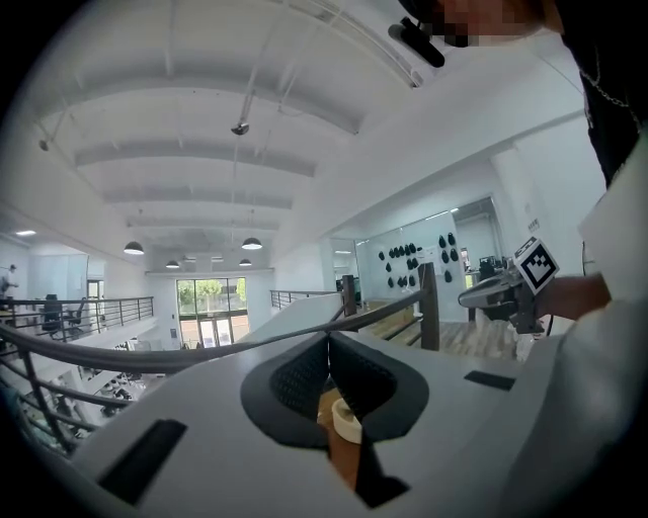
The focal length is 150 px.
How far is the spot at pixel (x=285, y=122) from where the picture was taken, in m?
1.959 m
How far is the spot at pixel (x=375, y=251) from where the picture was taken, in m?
4.257 m
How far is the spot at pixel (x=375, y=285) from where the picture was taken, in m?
4.257 m
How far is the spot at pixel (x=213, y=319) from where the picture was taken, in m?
5.880 m
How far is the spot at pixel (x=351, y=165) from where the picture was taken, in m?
2.320 m
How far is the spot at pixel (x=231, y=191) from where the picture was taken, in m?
3.513 m
